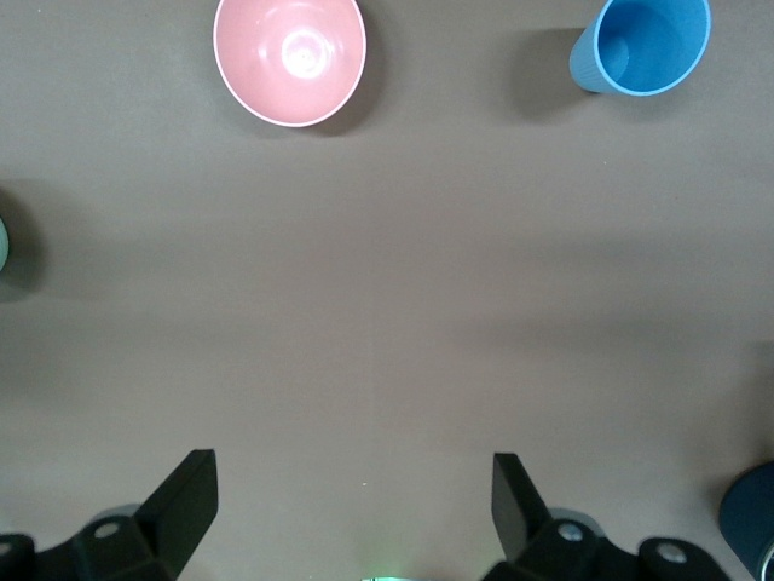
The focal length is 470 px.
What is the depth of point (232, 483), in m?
0.618
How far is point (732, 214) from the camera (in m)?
0.480
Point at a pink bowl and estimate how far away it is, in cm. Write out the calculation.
Pixel: (288, 55)
Endpoints: (218, 63), (363, 63)
Span in pixels = 363 - 218 = 145 px
True span ≈ 13.2 cm
Distance = focal length × true span / span in pixels = 470 × 13.2 / 145 = 42.8 cm
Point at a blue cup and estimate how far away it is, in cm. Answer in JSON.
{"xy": [641, 45], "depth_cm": 42.0}
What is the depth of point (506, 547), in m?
0.131
